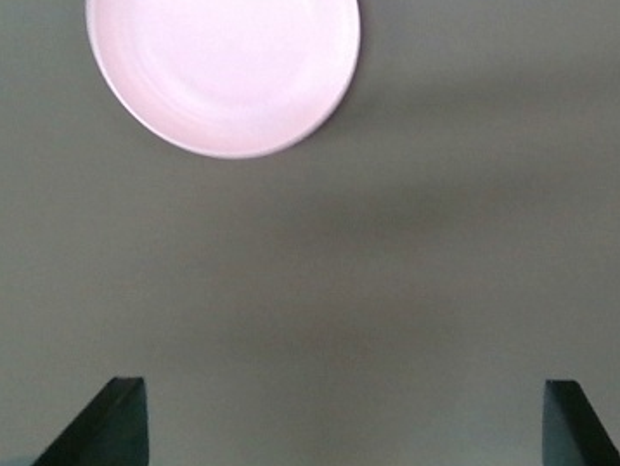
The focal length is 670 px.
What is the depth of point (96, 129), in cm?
53.3
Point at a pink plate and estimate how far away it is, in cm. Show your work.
Pixel: (224, 30)
Opposite edges: (87, 19), (357, 19)
Size in the image = 357 - 87 = 270 px
True size ~ 19.9 cm
Distance from the camera = focal length * true size / size in the image = 670 * 19.9 / 270 = 49.4 cm
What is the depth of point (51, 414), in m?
0.606
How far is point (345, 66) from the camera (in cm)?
50.1
